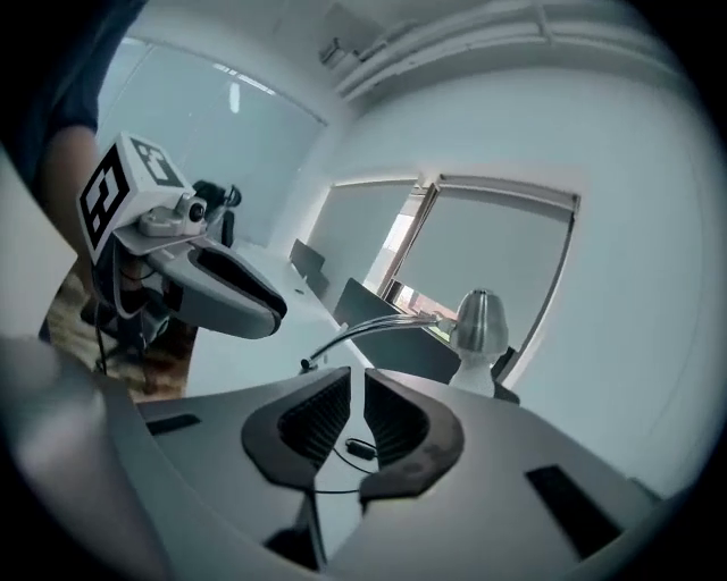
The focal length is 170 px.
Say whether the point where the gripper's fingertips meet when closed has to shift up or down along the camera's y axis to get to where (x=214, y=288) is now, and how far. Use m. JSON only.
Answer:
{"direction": "up", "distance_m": 0.051}

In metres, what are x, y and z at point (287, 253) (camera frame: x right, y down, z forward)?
(-0.906, -0.402, 1.987)

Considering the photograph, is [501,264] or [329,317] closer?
[501,264]

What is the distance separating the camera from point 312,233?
6.269ft

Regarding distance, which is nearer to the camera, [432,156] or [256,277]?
[256,277]

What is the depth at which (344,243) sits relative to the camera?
135.8 cm

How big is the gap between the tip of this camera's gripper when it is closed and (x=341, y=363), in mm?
570

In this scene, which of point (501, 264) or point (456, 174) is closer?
point (501, 264)

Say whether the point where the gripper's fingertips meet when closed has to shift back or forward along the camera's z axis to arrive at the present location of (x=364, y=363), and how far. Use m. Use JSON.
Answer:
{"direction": "forward", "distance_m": 0.573}

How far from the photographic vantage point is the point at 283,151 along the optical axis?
1.482m

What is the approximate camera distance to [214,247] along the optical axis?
0.133 meters

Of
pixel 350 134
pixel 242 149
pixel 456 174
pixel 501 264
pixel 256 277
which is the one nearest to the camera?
pixel 256 277

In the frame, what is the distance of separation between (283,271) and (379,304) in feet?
3.184

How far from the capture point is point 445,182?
0.850m

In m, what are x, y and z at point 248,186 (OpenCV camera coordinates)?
(-1.193, -1.048, 1.459)

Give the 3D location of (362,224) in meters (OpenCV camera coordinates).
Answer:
(0.006, -0.468, 1.245)

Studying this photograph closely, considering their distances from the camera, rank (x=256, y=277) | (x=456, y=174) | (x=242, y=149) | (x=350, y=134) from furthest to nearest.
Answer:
(x=350, y=134), (x=242, y=149), (x=456, y=174), (x=256, y=277)

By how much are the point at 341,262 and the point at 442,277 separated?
0.773 metres

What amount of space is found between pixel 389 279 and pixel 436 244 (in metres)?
0.342

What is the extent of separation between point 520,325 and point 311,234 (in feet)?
6.535

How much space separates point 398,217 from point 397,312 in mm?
676

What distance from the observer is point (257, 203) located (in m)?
1.588

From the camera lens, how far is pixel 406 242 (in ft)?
3.268

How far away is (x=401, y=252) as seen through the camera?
1005 millimetres

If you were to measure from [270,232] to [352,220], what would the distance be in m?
1.059

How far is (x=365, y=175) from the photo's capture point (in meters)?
1.346

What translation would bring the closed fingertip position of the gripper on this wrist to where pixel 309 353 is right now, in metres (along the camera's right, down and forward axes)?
(-0.185, 0.192, 0.483)
